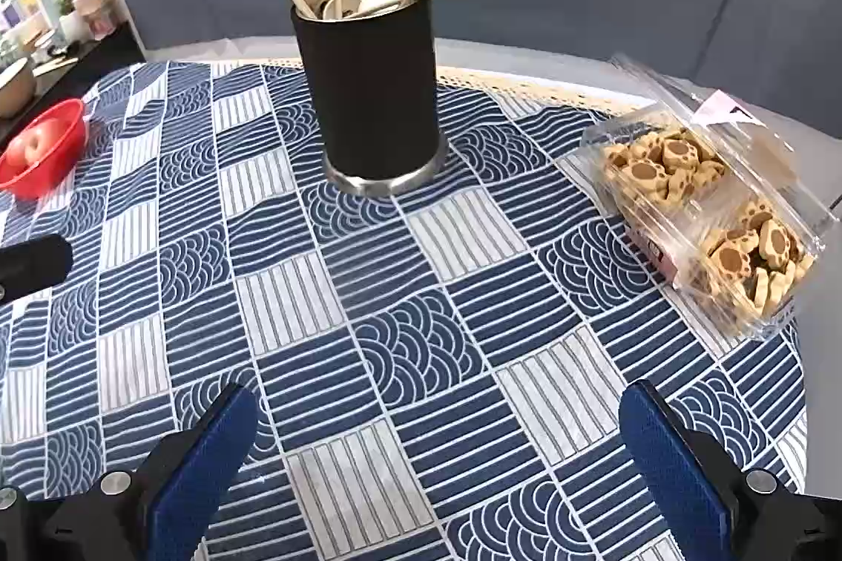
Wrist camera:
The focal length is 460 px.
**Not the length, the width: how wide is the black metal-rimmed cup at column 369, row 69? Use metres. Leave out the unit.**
0.097

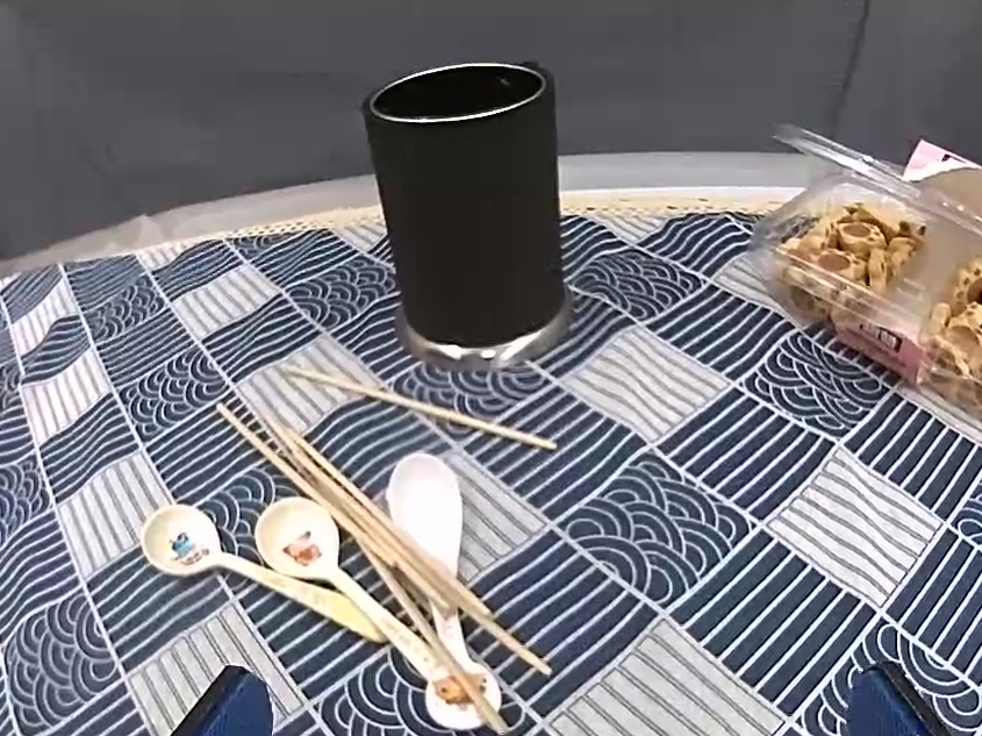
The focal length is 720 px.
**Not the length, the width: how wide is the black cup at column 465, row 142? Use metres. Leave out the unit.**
0.097

